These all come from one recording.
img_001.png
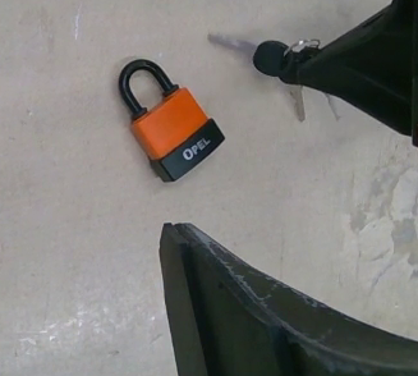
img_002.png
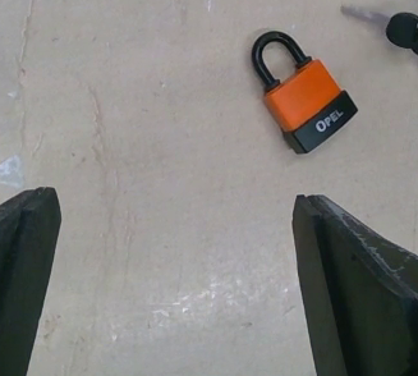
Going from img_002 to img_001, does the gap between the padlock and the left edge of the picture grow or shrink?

shrink

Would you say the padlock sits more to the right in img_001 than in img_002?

no

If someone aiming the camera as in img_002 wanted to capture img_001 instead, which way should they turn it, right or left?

right

